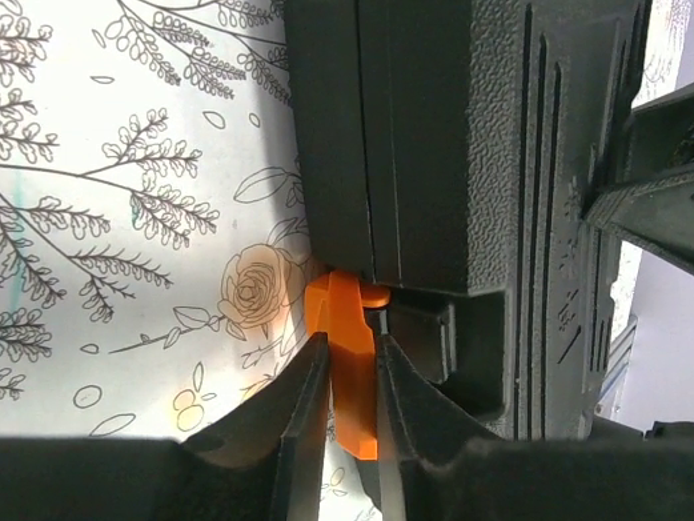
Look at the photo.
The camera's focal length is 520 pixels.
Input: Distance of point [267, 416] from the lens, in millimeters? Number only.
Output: 86
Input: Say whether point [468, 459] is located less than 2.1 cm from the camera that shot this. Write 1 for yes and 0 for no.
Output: 0
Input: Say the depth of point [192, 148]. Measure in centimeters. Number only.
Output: 13.2
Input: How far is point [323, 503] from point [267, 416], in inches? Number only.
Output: 5.5
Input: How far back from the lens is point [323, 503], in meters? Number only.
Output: 0.205
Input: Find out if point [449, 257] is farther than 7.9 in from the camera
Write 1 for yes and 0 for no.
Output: 0
